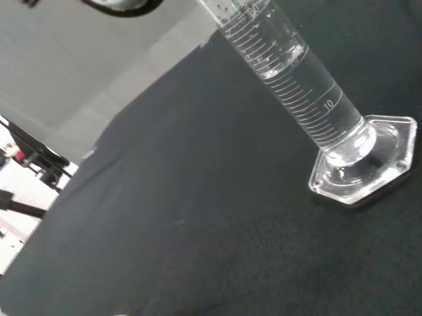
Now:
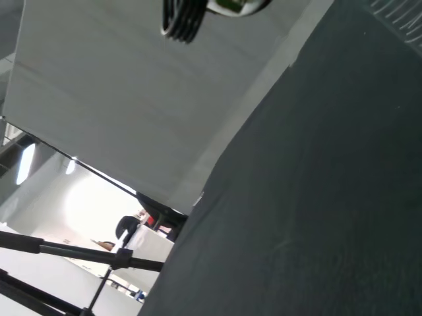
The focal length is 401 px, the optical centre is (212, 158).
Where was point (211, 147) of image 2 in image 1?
[104, 95]
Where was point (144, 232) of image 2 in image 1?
[15, 170]
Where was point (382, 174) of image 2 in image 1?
[262, 186]
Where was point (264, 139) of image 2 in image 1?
[169, 115]
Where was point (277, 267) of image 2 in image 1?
[172, 239]
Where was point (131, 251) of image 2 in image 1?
[11, 194]
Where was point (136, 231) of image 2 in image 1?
[4, 165]
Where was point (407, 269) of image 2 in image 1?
[266, 259]
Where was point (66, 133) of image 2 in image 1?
out of view
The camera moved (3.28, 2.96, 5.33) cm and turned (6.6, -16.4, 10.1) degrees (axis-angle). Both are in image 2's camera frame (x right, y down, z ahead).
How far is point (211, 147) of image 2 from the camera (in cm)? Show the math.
Match in image 1: (104, 95)
Lens distortion: small
Corrected for the turn = (104, 95) rotated by (-6.6, 16.4, -10.1) degrees = (216, 152)
Parallax in x = 216 − 211 = 5 px, too small to triangulate
Estimated depth ≈ 203.0 cm
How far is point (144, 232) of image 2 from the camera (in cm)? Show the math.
Match in image 1: (15, 170)
Lens distortion: small
Corrected for the turn = (15, 170) rotated by (-6.6, 16.4, -10.1) degrees = (149, 236)
Parallax in x = 149 − 144 = 5 px, too small to triangulate
Estimated depth ≈ 299.8 cm
